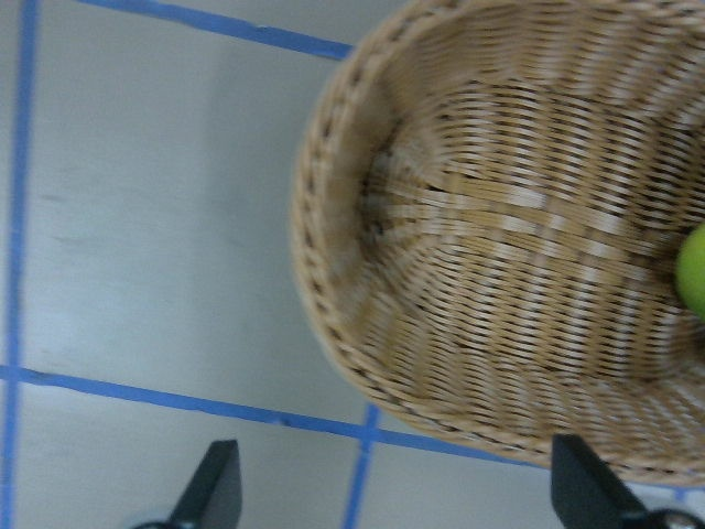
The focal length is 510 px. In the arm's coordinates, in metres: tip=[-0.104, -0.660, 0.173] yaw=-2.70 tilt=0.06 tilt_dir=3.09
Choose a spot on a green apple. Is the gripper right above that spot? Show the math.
Green apple: pixel (684, 265)
Going straight down, the gripper lands at: (366, 346)
Offset right in the image: about 0.198 m
Offset up in the image: about 0.031 m
Image right, in the arm's axes = (cos(yaw), sin(yaw)) = (cos(-2.70), sin(-2.70)) = (-0.904, -0.427)
Image up, in the arm's axes = (-sin(yaw), cos(yaw)) = (0.427, -0.904)
Move = offset right * image right + offset up * image up = 0.198 * (-0.904, -0.427) + 0.031 * (0.427, -0.904) = (-0.166, -0.113) m
Goal = tip + move = (-0.104, -0.660) + (-0.166, -0.113) = (-0.270, -0.773) m
Length of the move = sqrt((-0.166)^2 + (-0.113)^2) = 0.201 m
Lined up (within 0.02 m)? 0.201 >= 0.02, so no
